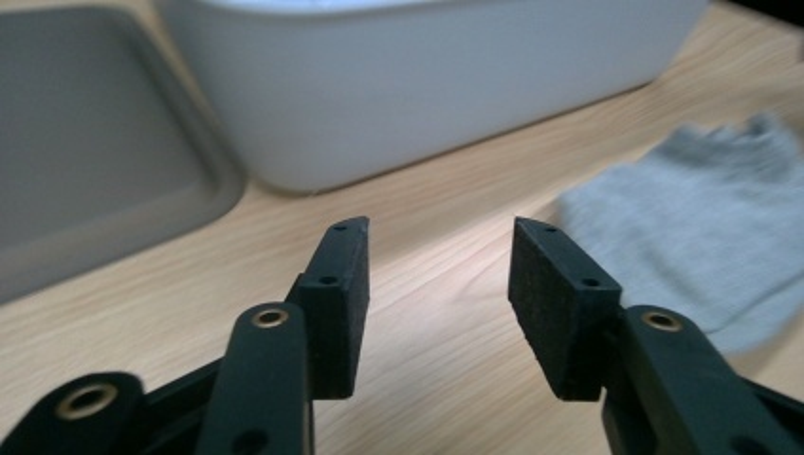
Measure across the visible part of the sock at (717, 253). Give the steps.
Actual size ≈ 9.6 cm
Endpoints: (658, 146), (766, 340)
Apparent size = √((766 − 658)² + (340 − 146)²) = 222 px
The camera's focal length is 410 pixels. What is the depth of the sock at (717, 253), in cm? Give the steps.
Distance = focal length × actual size / apparent size = 410 × 9.6 / 222 = 17.7 cm
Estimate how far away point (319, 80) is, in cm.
13.6
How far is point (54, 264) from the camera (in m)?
0.144
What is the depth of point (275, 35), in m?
0.121
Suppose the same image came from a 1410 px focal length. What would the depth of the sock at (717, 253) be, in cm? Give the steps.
Distance = focal length × actual size / apparent size = 1410 × 9.6 / 222 = 61.0 cm
